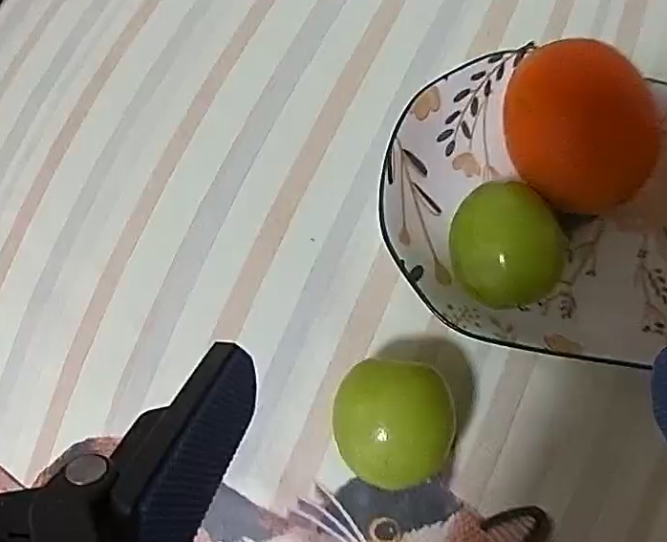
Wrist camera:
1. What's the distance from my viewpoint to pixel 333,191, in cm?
32.0 centimeters
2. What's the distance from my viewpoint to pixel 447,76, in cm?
29.1 centimeters
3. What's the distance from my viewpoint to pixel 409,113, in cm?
29.1 centimeters
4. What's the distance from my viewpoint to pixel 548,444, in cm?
27.7 centimeters
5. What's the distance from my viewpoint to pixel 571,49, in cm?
23.7 centimeters
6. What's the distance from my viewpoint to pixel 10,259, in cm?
34.1 centimeters
